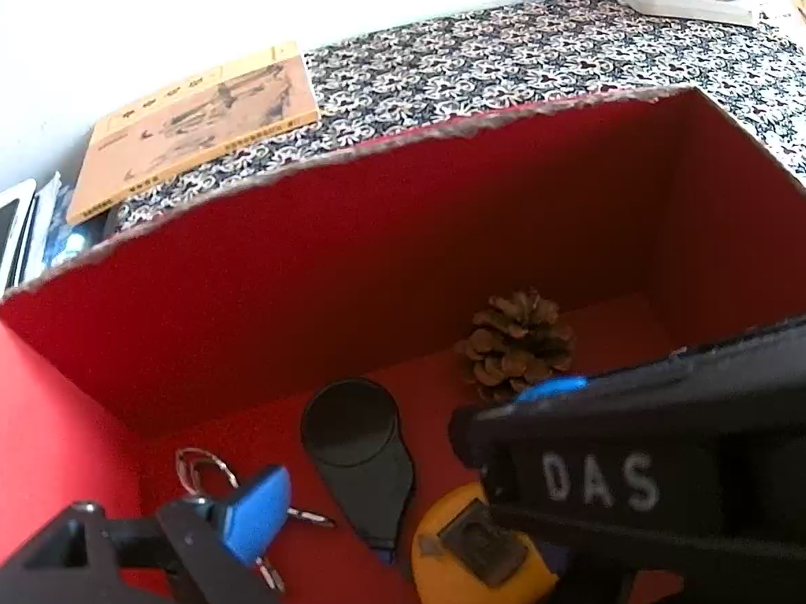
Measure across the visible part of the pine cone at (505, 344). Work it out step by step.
Actual size ~ 4.5 cm
Opposite edges: (464, 367), (557, 318)
Size in the image = sqrt((557 - 464)**2 + (367 - 318)**2) = 105 px
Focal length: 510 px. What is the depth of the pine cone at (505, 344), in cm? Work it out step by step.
Depth = focal length * actual size / size in the image = 510 * 4.5 / 105 = 21.9 cm
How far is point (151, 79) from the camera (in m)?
0.44
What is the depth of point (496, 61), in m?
0.40
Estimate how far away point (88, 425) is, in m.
0.19
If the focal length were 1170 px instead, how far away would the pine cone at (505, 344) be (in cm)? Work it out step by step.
Depth = focal length * actual size / size in the image = 1170 * 4.5 / 105 = 50.1 cm
